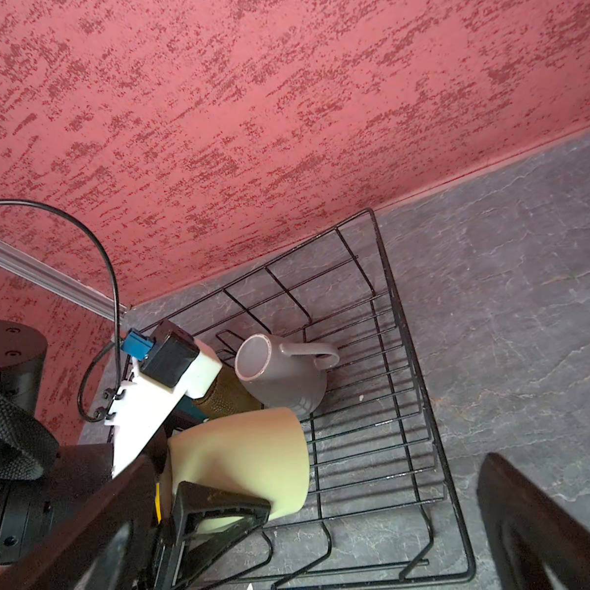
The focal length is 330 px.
To aim the arm at the dish rack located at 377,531, jog it 68 mm right and 280 mm down.
With respect to the fingers, the mug located at 279,367 is located on the left.
Looking down the gripper's axis, the fingertips are behind the mug located at 279,367 by 228 mm.
